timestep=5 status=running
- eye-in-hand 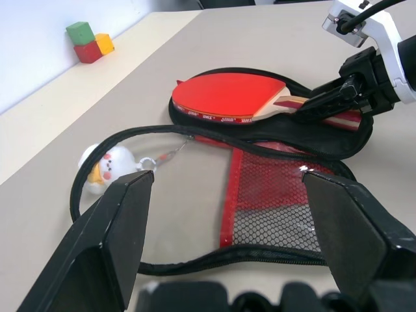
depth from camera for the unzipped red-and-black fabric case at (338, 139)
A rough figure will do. About 270 millimetres
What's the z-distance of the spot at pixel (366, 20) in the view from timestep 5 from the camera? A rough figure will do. About 206 millimetres
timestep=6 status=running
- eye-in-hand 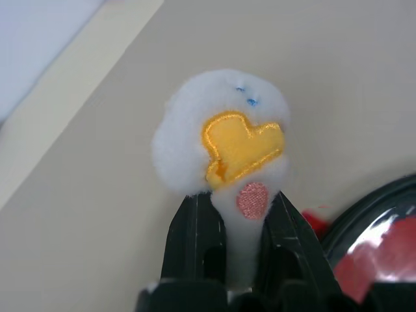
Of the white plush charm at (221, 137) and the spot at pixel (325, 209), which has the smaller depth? The white plush charm at (221, 137)
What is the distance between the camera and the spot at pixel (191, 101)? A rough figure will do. About 74 millimetres
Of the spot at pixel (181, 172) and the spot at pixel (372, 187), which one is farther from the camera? The spot at pixel (372, 187)
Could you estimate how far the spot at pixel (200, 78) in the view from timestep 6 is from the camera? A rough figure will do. About 76 millimetres
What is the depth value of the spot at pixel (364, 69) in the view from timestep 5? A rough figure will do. About 228 millimetres
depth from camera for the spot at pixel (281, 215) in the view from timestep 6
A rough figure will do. About 69 millimetres
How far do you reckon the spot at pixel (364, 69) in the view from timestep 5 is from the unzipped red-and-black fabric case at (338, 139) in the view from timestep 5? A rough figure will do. About 74 millimetres
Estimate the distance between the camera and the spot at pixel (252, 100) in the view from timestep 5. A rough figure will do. About 329 millimetres
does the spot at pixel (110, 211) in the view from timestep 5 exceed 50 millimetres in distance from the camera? Yes
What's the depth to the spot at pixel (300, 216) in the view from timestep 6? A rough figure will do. About 70 millimetres
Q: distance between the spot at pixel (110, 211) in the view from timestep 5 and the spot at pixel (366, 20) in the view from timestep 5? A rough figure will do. About 243 millimetres
